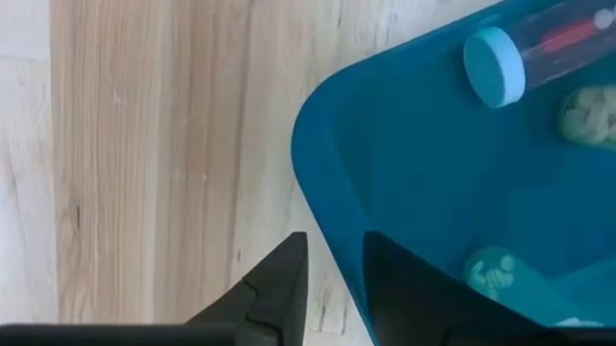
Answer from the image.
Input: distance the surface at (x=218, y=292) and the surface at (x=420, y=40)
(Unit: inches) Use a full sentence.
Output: The direct distance between the surface at (x=218, y=292) and the surface at (x=420, y=40) works out to 5.1 inches.
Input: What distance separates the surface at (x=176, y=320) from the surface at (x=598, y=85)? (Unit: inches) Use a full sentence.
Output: The 3D distance between the surface at (x=176, y=320) and the surface at (x=598, y=85) comes to 7.6 inches.
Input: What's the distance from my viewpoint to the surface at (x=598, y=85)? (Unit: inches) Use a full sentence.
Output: In camera coordinates, the surface at (x=598, y=85) has a depth of 5.7 inches.
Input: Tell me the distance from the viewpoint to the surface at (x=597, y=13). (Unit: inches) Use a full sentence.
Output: Looking through the camera, the surface at (x=597, y=13) is about 5.2 inches away.
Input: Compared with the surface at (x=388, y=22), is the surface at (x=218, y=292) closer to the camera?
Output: no
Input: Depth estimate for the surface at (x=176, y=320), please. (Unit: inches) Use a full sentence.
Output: Seen from the camera, the surface at (x=176, y=320) lies at a depth of 6.7 inches.
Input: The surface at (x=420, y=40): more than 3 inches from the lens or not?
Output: yes
